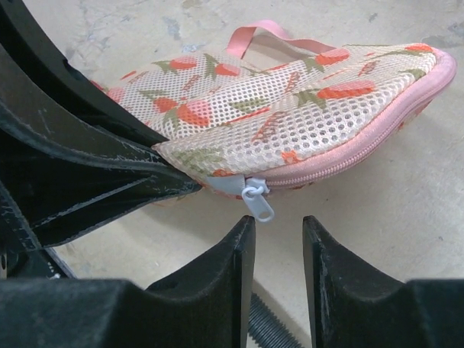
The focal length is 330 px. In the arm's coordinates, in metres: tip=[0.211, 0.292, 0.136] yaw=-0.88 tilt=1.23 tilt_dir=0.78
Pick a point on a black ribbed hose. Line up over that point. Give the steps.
Black ribbed hose: at (276, 341)
Spot straight below the gripper: (278, 222)
Offset right in the picture: about -0.031 m
Offset up in the picture: about -0.061 m
Picture right, in the arm's axes = (cos(yaw), sin(yaw)) = (cos(-0.88), sin(-0.88)) = (0.637, -0.771)
Picture up, in the arm's axes = (-sin(yaw), cos(yaw)) = (0.771, 0.637)
Move = offset right * picture right + offset up * picture up = -0.031 * (0.637, -0.771) + (-0.061) * (0.771, 0.637) = (-0.067, -0.015) m
Goal = tip + move = (0.211, 0.292) + (-0.067, -0.015) = (0.144, 0.277) m
Distance to move = sqrt((-0.067)^2 + (-0.015)^2) = 0.069 m
Lined up before the move (within 0.02 m)? 0.069 >= 0.02, so no
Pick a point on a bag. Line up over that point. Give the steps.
Bag: at (267, 129)
Spot straight below the gripper: (278, 222)
Offset right in the picture: about 0.004 m
Offset up in the picture: about 0.029 m
Picture right, in the arm's axes = (cos(yaw), sin(yaw)) = (cos(-0.88), sin(-0.88)) = (0.637, -0.771)
Picture up, in the arm's axes = (-sin(yaw), cos(yaw)) = (0.771, 0.637)
Move = offset right * picture right + offset up * picture up = 0.004 * (0.637, -0.771) + 0.029 * (0.771, 0.637) = (0.025, 0.015) m
Goal = tip + move = (0.211, 0.292) + (0.025, 0.015) = (0.236, 0.307) m
Distance to move = sqrt(0.025^2 + 0.015^2) = 0.029 m
Lined up before the move (within 0.02 m)? 0.029 >= 0.02, so no
